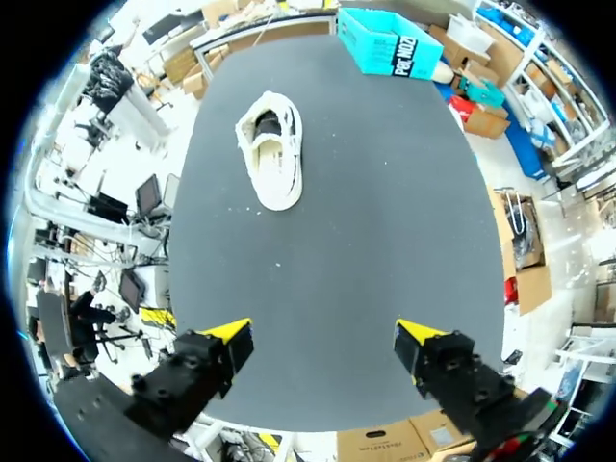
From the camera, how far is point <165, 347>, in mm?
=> about 1036 millimetres
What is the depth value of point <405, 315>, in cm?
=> about 29.8 centimetres
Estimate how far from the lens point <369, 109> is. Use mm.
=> about 369 millimetres
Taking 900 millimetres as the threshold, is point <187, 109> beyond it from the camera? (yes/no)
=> yes
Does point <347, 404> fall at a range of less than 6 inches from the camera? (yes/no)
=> no
